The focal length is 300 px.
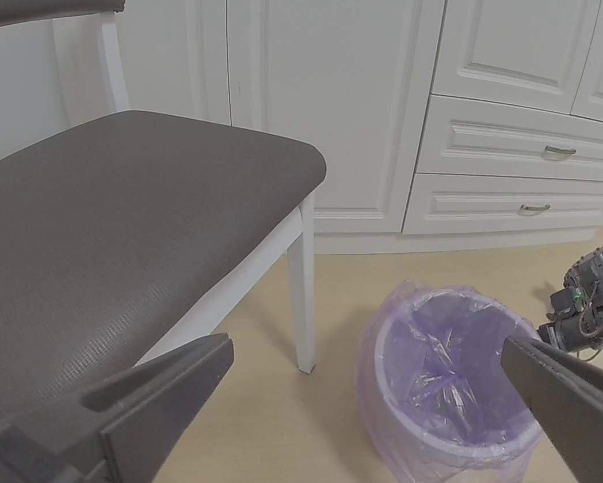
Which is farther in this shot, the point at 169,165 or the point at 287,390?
the point at 287,390

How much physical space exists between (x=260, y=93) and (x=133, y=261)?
466mm

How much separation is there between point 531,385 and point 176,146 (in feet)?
1.091

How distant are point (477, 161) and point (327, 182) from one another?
36.0 cm

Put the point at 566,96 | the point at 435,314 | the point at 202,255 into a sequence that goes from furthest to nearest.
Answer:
the point at 566,96
the point at 435,314
the point at 202,255

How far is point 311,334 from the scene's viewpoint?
479mm

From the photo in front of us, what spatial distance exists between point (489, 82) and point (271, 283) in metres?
0.676

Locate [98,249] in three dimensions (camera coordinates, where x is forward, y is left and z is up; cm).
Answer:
(17.5, 12.8, -0.9)

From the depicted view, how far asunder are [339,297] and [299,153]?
1.557 ft

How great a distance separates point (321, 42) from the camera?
0.463 meters

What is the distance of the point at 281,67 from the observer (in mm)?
498

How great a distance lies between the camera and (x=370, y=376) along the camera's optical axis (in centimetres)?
32.7

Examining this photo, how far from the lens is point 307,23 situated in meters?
0.442

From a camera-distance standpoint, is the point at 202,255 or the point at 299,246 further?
the point at 299,246

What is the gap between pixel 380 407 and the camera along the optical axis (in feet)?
0.981

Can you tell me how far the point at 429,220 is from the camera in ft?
2.352

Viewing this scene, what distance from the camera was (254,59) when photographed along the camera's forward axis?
19.29 inches

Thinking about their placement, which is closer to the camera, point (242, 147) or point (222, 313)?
point (222, 313)

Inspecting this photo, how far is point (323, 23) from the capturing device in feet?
1.445

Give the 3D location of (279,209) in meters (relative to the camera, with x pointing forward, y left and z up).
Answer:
(0.229, 0.017, 0.024)

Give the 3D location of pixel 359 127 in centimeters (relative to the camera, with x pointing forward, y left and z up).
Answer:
(56.7, -11.3, 23.1)

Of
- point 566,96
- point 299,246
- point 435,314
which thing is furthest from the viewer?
point 566,96

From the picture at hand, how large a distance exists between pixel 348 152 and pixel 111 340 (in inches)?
22.05
